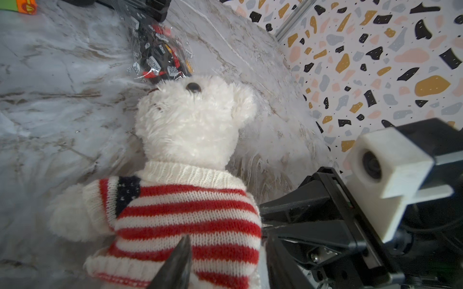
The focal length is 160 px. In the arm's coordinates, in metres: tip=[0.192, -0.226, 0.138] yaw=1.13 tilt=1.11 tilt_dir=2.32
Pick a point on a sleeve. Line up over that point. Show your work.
Sleeve: pixel (110, 194)
Going straight down, the gripper lands at: (202, 247)
Offset right in the picture ≈ -0.062 m
Offset up in the picture ≈ 0.037 m
Picture right, in the arm's axes = (cos(yaw), sin(yaw)) = (cos(1.13), sin(1.13)) = (0.427, 0.904)
Picture up, in the arm's axes = (-sin(yaw), cos(yaw)) = (-0.904, 0.427)
Move = offset right × picture right + offset up × picture up = -0.062 × (0.427, 0.904) + 0.037 × (-0.904, 0.427) = (-0.060, -0.040) m
New position = tip + move = (0.192, -0.226) + (-0.060, -0.040) = (0.132, -0.266) m
Distance to move = √((-0.060)² + (-0.040)²) = 0.072 m
Lined up to begin with (within 0.02 m)? 0.072 ≥ 0.02, so no
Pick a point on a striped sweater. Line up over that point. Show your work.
Striped sweater: pixel (176, 200)
Going straight down, the gripper lands at: (202, 247)
Offset right in the picture ≈ -0.018 m
Offset up in the picture ≈ 0.031 m
Picture right, in the arm's axes = (cos(yaw), sin(yaw)) = (cos(1.13), sin(1.13)) = (0.427, 0.904)
Picture up, in the arm's axes = (-sin(yaw), cos(yaw)) = (-0.904, 0.427)
Move = offset right × picture right + offset up × picture up = -0.018 × (0.427, 0.904) + 0.031 × (-0.904, 0.427) = (-0.036, -0.003) m
New position = tip + move = (0.192, -0.226) + (-0.036, -0.003) = (0.156, -0.229) m
Distance to move = √((-0.036)² + (-0.003)²) = 0.036 m
Lined up to begin with (within 0.02 m)? 0.036 ≥ 0.02, so no
